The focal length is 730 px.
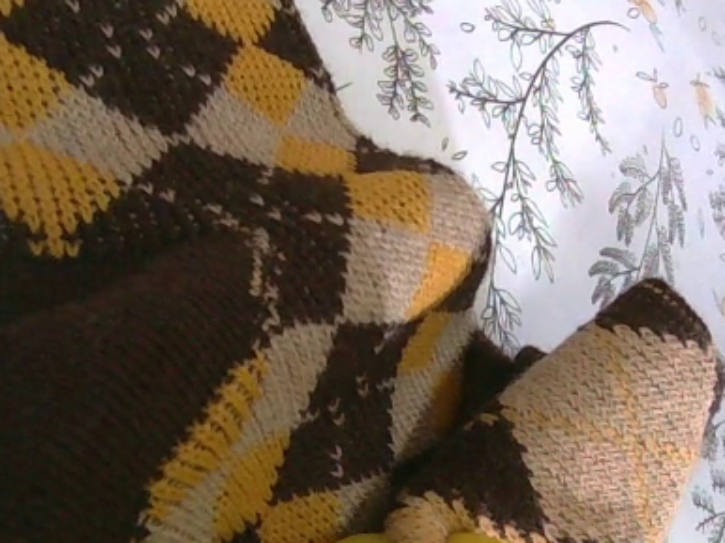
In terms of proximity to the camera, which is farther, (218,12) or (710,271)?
(710,271)

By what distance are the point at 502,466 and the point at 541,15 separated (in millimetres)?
147

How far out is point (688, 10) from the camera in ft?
0.931

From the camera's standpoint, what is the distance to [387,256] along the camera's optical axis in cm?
9.3

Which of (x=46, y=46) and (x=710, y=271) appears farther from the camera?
(x=710, y=271)

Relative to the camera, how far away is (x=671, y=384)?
9.9 centimetres

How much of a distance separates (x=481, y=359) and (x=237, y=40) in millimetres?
64

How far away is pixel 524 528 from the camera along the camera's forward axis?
89 mm

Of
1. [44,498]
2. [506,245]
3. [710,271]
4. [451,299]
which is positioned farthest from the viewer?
[710,271]

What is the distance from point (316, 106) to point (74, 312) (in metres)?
0.060

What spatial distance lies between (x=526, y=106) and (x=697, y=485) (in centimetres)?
10.4

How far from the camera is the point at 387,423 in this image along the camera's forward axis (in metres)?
0.102

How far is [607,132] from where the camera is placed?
0.205 metres

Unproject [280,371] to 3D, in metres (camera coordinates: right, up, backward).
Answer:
(-0.009, -0.011, -0.080)

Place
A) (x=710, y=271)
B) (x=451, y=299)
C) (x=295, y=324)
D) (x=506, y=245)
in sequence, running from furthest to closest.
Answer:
(x=710, y=271) → (x=506, y=245) → (x=451, y=299) → (x=295, y=324)

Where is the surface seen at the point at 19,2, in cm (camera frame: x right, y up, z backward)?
(-4.0, 3.1, -8.8)

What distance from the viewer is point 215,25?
0.355ft

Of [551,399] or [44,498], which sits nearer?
[44,498]

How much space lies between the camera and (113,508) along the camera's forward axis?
0.063 metres

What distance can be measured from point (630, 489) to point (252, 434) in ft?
0.171

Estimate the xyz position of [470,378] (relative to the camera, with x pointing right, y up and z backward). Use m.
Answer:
(0.018, -0.018, -0.121)

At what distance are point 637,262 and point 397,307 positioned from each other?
120 millimetres

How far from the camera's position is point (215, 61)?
0.105 meters
